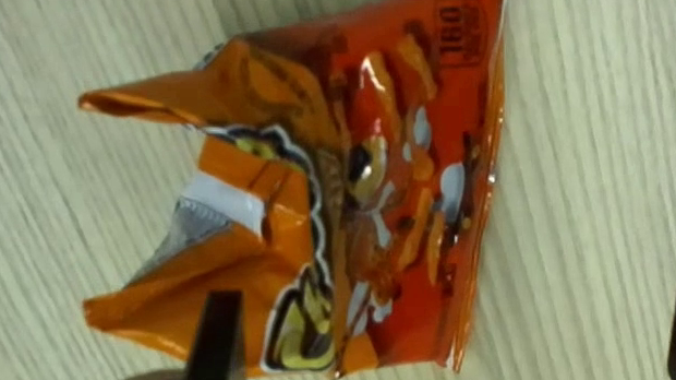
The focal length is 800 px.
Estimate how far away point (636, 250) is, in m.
0.24
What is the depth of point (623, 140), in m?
0.23
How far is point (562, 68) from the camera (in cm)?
22.5
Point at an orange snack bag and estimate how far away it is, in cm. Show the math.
Location: (342, 104)
Edge pixels: (294, 25), (301, 370)
Size in the image = √((301 − 294)² + (370 − 25)²) = 345 px
Real size ≈ 8.0 cm
Depth = focal length × real size ÷ size in the image = 800 × 8.0 ÷ 345 = 18.6 cm
